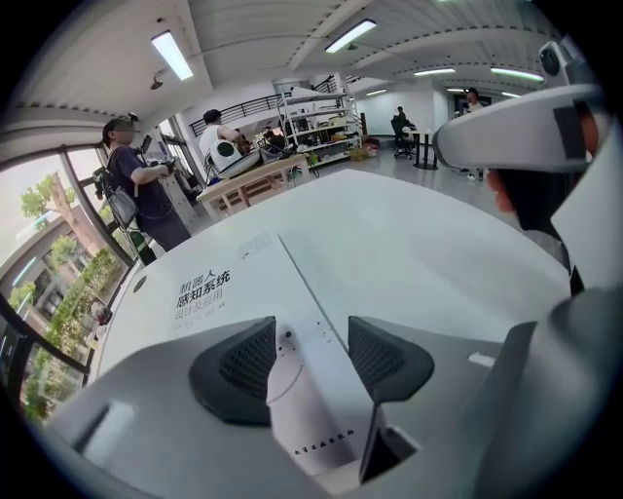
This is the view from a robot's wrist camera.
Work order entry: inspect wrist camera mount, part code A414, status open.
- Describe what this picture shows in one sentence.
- A fisheye view past a gripper's dark jaws shows a book with Chinese writing on a white table, with several people and shelves in the bright workshop behind.
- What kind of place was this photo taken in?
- It was taken in a bright indoor workshop or lab with large windows.
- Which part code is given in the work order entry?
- A414
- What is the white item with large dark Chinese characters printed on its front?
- A book
- Determine the additional camera distance of the spot at pixel (x=348, y=124) over the spot at pixel (x=241, y=164). Tell me briefly.
- Something like 187.5 cm.
- Pick the nearer of the spot at pixel (x=389, y=292) and the spot at pixel (x=296, y=252). Tell me briefly.
- The spot at pixel (x=389, y=292), by the look of it.
- Between the spot at pixel (x=370, y=231) and the spot at pixel (x=406, y=251), which is nearer the lens? Tell me briefly.
- The spot at pixel (x=406, y=251) sits closer.
